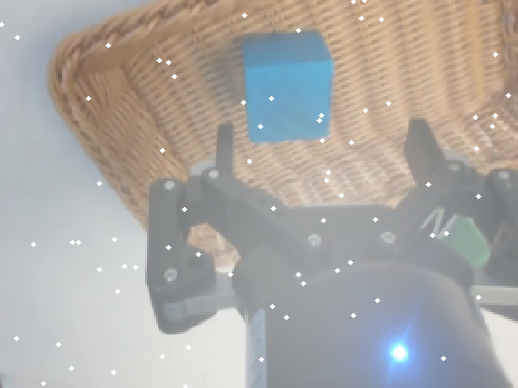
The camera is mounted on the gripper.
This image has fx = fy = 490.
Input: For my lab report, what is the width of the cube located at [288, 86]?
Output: 5.0 cm
